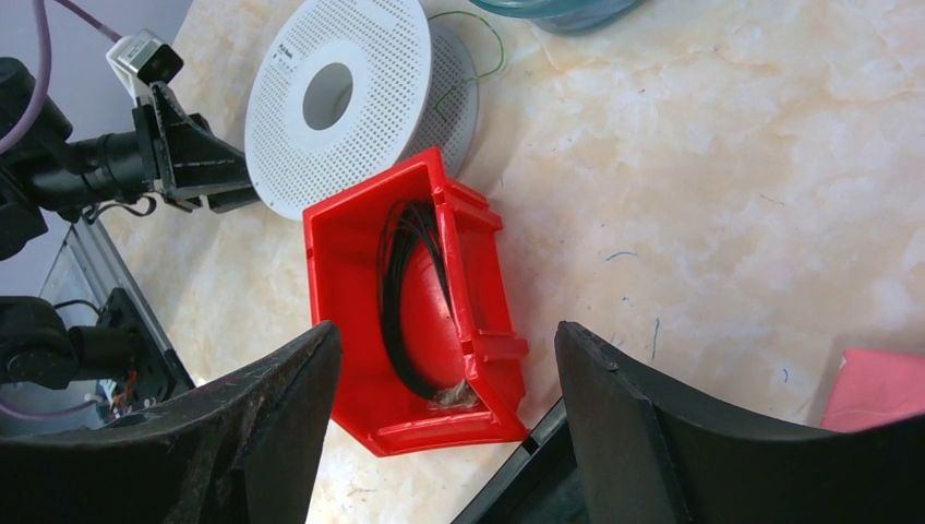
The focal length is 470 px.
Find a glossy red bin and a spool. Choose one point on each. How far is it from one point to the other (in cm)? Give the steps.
Glossy red bin: pixel (470, 348), depth ≈ 25.5 cm
Spool: pixel (361, 66), depth ≈ 34.7 cm
Gap across the image ≈ 20.8 cm
Depth gap = 34.7 - 25.5 = 9.2 cm
Straight-line distance = √(gap across the image² + depth gap²) = √(20.8² + 9.2²) = 22.7 cm
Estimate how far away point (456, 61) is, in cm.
38.7
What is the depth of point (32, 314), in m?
0.476
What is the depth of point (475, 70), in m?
0.376
